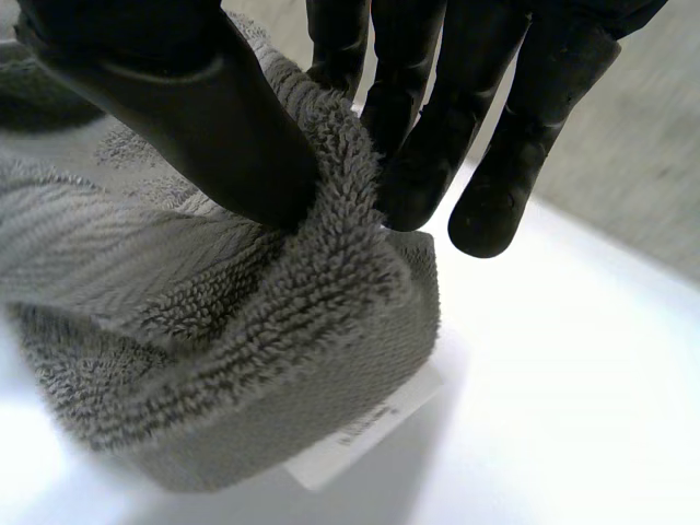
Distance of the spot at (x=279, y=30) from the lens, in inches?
About 29.4 inches.
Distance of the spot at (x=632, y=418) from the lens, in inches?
About 13.5 inches.
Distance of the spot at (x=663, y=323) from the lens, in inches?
About 18.1 inches.
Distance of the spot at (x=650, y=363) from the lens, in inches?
About 15.7 inches.
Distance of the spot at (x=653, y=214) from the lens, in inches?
About 22.3 inches.
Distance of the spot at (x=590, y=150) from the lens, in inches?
About 22.8 inches.
